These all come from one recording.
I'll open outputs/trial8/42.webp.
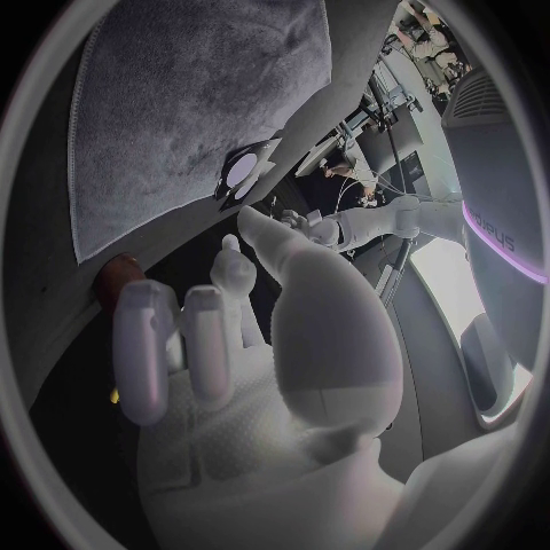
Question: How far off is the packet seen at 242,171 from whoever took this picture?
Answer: around 30.6 cm

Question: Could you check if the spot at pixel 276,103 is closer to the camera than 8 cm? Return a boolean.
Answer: false

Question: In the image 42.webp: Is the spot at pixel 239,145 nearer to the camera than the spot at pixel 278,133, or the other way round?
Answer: the spot at pixel 239,145

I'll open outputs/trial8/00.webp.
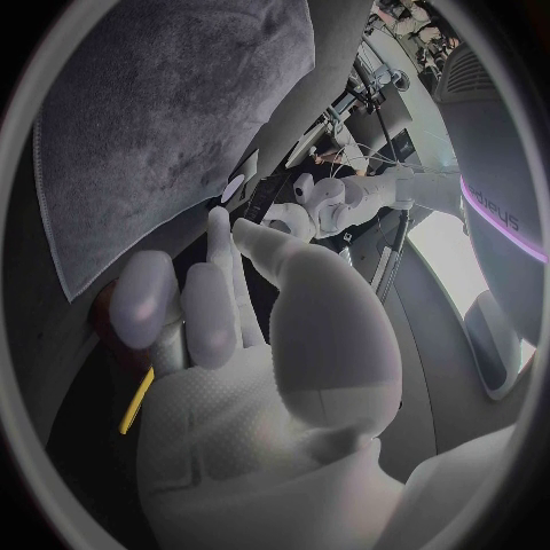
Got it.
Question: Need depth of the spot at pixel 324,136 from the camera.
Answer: around 146.1 cm

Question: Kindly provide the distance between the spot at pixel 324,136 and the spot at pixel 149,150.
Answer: around 196.3 cm

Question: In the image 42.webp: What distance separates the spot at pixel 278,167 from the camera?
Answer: around 49.6 cm

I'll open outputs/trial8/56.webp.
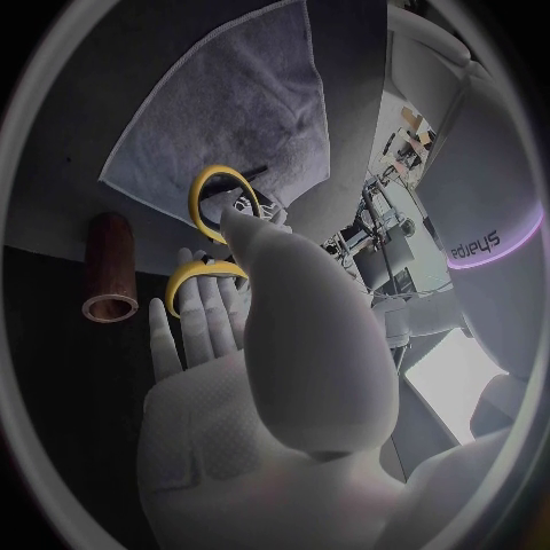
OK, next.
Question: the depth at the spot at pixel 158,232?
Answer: around 23.5 cm

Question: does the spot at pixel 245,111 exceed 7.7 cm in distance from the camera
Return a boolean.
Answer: true

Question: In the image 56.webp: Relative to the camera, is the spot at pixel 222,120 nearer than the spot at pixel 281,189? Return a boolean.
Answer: true

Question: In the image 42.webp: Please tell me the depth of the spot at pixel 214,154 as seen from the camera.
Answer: around 19.0 cm

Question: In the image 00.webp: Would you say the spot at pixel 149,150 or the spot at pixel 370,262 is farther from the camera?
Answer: the spot at pixel 370,262

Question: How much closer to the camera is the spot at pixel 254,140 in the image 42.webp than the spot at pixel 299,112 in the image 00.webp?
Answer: 9.3 cm

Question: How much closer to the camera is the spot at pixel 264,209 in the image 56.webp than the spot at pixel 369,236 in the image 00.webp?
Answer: 231.7 cm

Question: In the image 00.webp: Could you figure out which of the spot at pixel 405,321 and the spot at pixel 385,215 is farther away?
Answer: the spot at pixel 385,215

